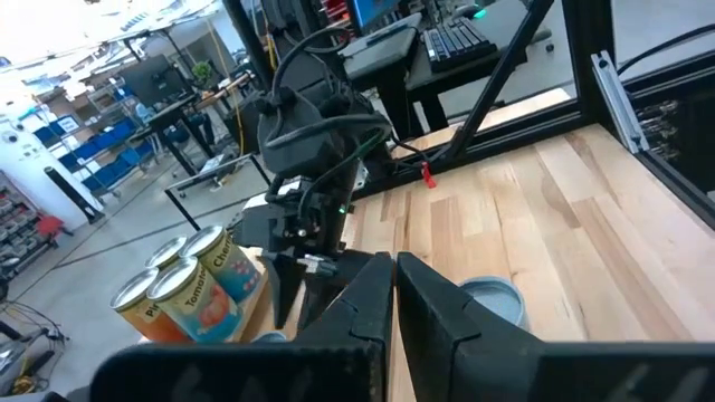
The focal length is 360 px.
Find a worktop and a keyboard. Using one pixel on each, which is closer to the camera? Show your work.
Worktop: pixel (581, 225), depth ≈ 41.4 cm
Keyboard: pixel (453, 39), depth ≈ 98.4 cm
Depths: 41.4 < 98.4
Answer: worktop
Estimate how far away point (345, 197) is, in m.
0.367
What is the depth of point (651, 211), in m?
0.388
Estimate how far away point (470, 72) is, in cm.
88.5
